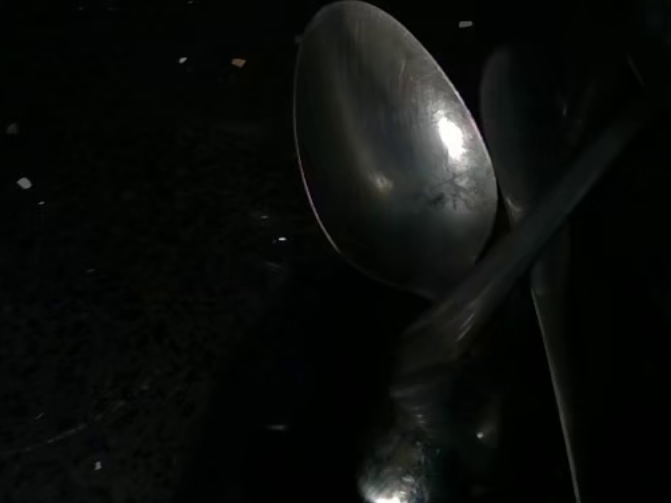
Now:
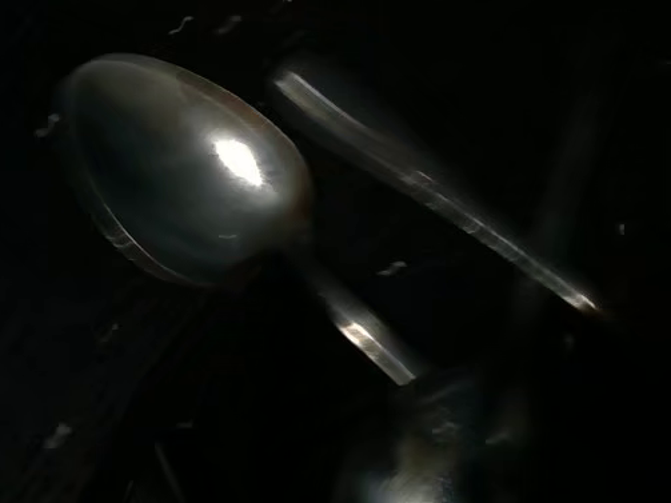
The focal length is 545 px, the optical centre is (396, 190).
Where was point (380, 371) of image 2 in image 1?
moved
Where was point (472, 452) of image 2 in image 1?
on the gripper
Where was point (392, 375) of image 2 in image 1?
moved
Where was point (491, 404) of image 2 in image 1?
on the gripper
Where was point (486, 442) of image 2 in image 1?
on the gripper
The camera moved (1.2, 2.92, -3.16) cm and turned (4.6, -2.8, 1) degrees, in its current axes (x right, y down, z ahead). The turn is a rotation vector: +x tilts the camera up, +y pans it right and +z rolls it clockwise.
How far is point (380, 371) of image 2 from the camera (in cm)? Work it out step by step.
In image 1: it moved, so can't triangulate
Depth by eye ~ 9.1 cm
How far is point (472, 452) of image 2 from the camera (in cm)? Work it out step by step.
In image 1: it moves with the camera, so can't triangulate
Depth by eye ~ 8.3 cm
